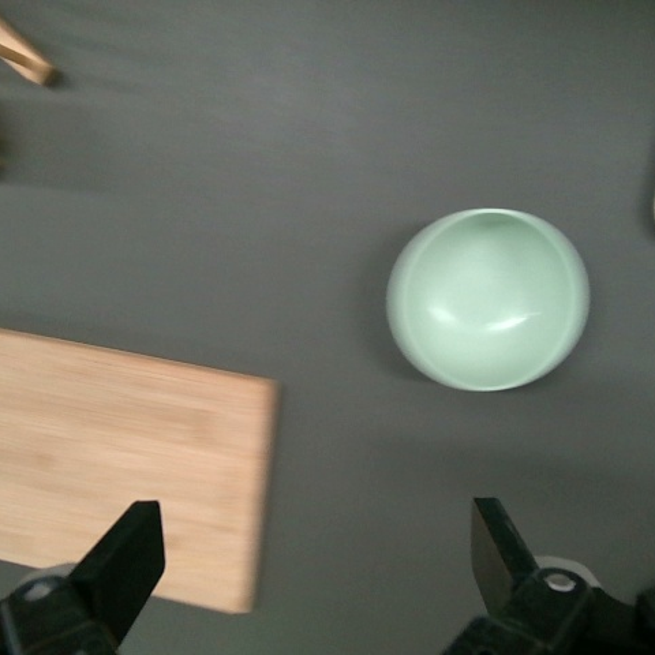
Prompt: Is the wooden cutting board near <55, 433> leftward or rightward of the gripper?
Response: Left.

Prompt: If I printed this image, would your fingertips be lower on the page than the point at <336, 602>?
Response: No.

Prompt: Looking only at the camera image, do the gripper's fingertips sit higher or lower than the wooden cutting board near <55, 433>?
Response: Lower.

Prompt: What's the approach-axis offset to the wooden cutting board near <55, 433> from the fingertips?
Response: 0.331 m.

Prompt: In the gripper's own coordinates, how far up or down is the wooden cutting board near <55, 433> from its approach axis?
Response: Down by 0.062 m.

